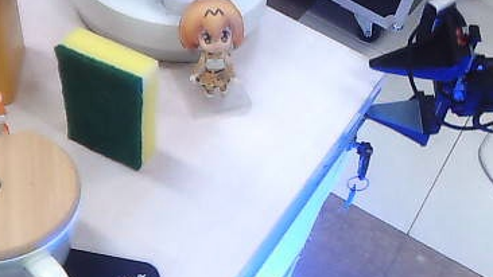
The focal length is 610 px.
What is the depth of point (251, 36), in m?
0.656
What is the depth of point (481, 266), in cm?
141.9
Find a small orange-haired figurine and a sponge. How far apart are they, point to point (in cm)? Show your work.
Small orange-haired figurine: pixel (212, 24), depth ≈ 51.8 cm
Sponge: pixel (108, 78), depth ≈ 45.5 cm
Gap across the image ≈ 9.3 cm
Depth gap = 51.8 - 45.5 = 6.3 cm
Total distance = √(gap across the image² + depth gap²) = √(9.3² + 6.3²) = 11.2 cm
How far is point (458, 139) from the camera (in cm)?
166.9
